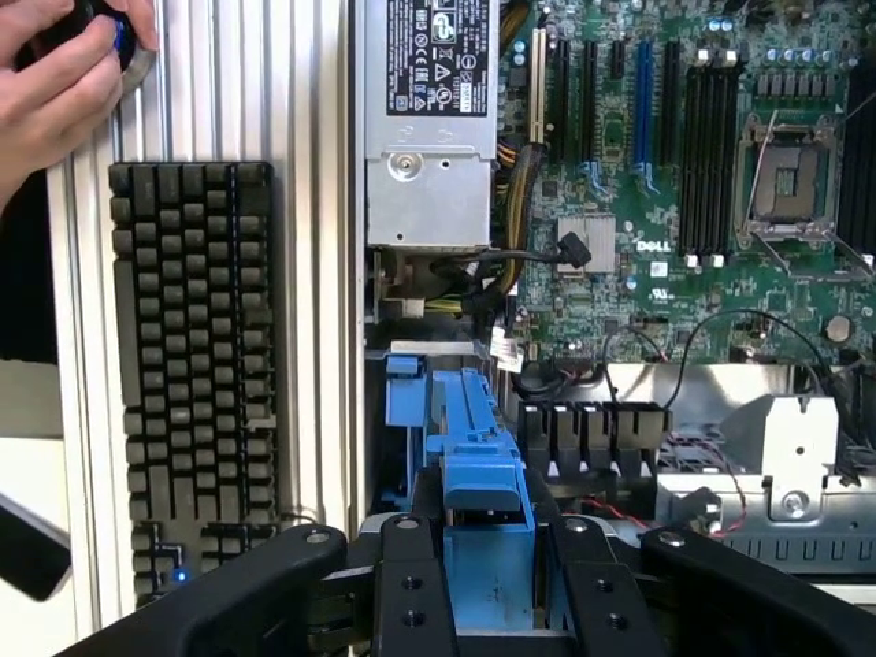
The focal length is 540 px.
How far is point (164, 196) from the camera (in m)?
0.41
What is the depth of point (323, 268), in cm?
44.2
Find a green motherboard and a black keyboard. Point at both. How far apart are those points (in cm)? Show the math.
Green motherboard: pixel (709, 177), depth ≈ 41.5 cm
Black keyboard: pixel (193, 222), depth ≈ 40.8 cm
Difference in the image plane ≈ 39.9 cm
Depth difference = 41.5 − 40.8 = 0.7 cm
Straight-line distance = √(difference in the image plane² + depth difference²) = √(39.9² + 0.7²) = 39.9 cm
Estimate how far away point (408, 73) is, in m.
0.27
